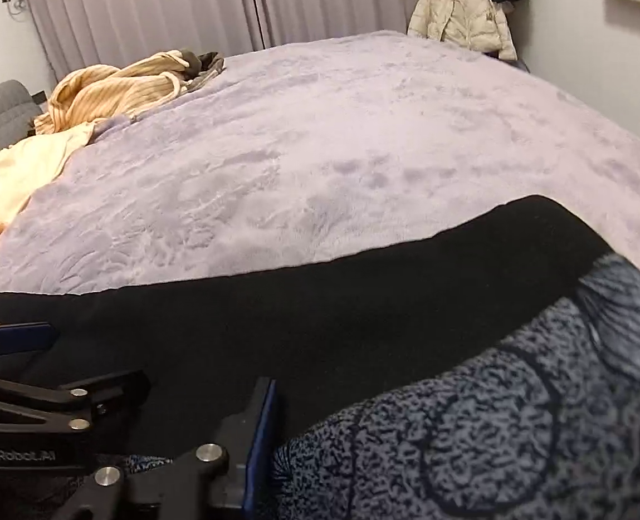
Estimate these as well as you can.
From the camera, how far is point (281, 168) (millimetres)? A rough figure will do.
273 millimetres
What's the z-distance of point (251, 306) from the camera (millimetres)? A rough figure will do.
151 millimetres
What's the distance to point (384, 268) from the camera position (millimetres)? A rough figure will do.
158 millimetres
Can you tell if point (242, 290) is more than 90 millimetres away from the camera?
yep
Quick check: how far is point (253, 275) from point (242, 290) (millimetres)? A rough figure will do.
12 millimetres
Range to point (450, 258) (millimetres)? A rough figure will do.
154 millimetres
